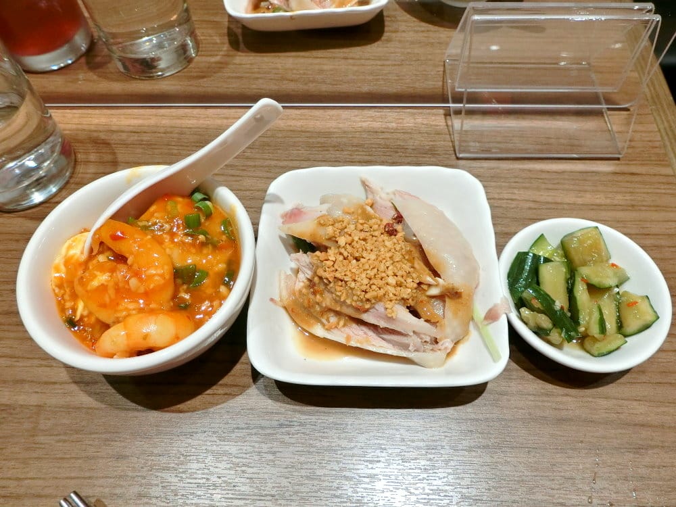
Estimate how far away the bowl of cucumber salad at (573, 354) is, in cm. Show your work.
Endpoints: (504, 294), (671, 295)
True size ≈ 9.3 cm
Size in the image = √((671 - 504)² + (295 - 294)²) = 167 px
Focal length ≈ 490 px
Depth = focal length × true size / size in the image = 490 × 9.3 / 167 = 27.3 cm
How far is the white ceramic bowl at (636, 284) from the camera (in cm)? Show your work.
Endpoints: (503, 292), (670, 293)
True size ≈ 9.4 cm
Size in the image = √((670 - 503)² + (293 - 292)²) = 167 px
Depth = focal length × true size / size in the image = 490 × 9.4 / 167 = 27.6 cm
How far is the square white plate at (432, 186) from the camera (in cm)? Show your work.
Endpoints: (247, 318), (506, 318)
True size ≈ 14.9 cm
Size in the image = 506 - 247 = 259 px
Depth = focal length × true size / size in the image = 490 × 14.9 / 259 = 28.2 cm
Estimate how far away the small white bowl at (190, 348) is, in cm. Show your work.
Endpoints: (16, 274), (254, 272)
True size ≈ 13.2 cm
Size in the image = √((254 - 16)² + (274 - 272)²) = 238 px
Depth = focal length × true size / size in the image = 490 × 13.2 / 238 = 27.2 cm
